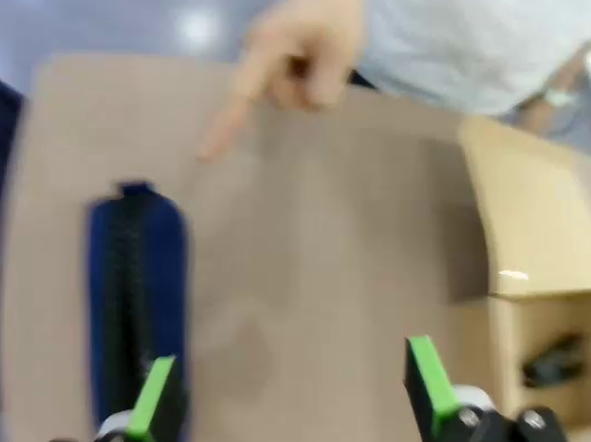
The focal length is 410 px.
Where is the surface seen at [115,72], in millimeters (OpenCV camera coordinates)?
(-196, -165, 395)

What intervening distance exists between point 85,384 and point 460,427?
1.060 feet

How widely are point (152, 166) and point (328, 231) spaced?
191 millimetres

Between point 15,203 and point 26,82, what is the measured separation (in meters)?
1.219

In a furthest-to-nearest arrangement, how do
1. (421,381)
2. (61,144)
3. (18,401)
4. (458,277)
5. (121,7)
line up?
(121,7) → (458,277) → (61,144) → (18,401) → (421,381)

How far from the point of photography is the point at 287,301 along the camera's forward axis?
38.4 cm

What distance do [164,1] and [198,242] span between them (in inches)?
59.46

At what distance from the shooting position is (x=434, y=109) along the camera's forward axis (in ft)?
1.756

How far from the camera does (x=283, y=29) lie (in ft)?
0.882

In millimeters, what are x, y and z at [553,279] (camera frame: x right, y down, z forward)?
(300, 65, 404)

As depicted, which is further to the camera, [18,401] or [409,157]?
[409,157]

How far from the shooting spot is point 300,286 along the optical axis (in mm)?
393

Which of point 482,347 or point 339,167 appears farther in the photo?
point 339,167

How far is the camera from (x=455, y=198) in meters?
0.498

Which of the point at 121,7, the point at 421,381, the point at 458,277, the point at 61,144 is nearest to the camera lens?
the point at 421,381

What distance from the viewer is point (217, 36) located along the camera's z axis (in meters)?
1.491

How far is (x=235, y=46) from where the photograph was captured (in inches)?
59.13

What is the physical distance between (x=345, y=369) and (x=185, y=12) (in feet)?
5.166

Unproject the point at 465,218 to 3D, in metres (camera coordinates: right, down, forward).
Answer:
(0.219, -0.005, 0.493)

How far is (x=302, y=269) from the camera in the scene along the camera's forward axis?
1.309ft

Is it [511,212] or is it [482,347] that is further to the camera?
[511,212]

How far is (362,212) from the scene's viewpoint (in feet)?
1.451

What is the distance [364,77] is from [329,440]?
1.764ft
